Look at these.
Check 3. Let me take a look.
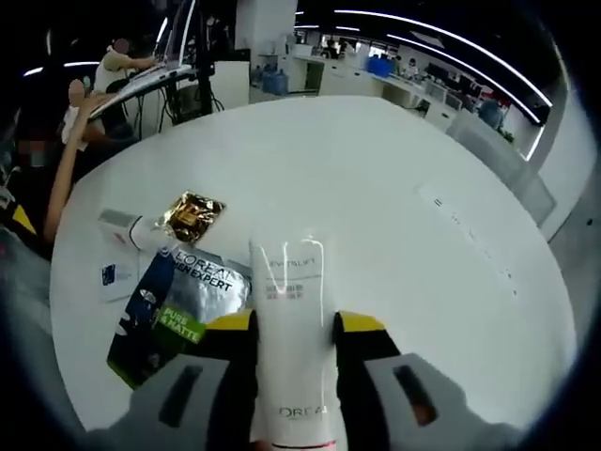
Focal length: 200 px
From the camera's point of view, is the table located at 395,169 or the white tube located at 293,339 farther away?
the table
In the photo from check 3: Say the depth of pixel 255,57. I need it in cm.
about 284.1cm
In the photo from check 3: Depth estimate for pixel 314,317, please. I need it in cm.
about 10.1cm
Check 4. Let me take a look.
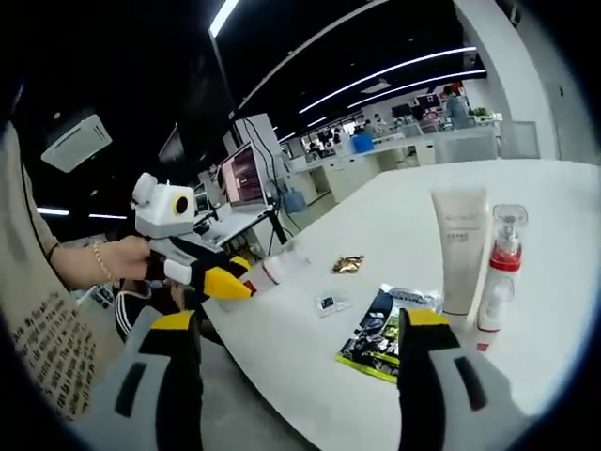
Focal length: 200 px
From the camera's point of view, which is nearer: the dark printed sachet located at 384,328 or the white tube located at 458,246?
the white tube
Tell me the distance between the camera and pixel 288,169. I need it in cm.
about 402.4cm
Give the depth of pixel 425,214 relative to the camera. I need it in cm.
about 47.7cm
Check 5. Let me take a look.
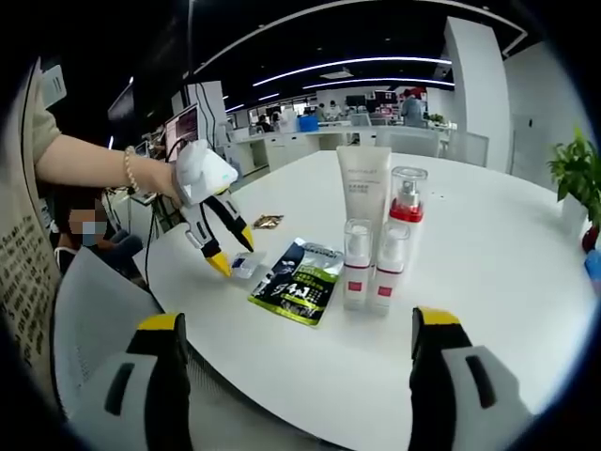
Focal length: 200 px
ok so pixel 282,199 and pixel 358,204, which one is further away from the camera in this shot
pixel 282,199
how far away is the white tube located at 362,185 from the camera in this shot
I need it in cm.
about 21.0cm
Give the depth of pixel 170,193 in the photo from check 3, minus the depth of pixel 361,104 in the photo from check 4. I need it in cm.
-461.2cm
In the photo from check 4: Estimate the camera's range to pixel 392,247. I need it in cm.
about 41.5cm
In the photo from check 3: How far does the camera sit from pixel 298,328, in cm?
about 9.8cm
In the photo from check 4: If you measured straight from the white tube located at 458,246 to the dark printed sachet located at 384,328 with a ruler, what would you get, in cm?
about 16.1cm
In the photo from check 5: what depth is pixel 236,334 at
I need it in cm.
about 22.2cm
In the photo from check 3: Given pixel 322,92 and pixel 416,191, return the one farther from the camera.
pixel 322,92
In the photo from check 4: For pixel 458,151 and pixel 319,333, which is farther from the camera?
pixel 458,151
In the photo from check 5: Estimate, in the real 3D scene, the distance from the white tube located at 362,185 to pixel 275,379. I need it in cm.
about 23.6cm
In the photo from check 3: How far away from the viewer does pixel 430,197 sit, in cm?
about 27.0cm
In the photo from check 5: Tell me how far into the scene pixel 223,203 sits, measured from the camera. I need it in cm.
about 29.5cm
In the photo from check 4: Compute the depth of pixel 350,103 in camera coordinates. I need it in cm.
about 493.9cm
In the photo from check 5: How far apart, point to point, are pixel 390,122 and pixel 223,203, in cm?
about 402.3cm
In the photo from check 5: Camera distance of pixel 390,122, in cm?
about 321.8cm
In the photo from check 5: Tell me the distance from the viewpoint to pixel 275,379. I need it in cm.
about 16.6cm
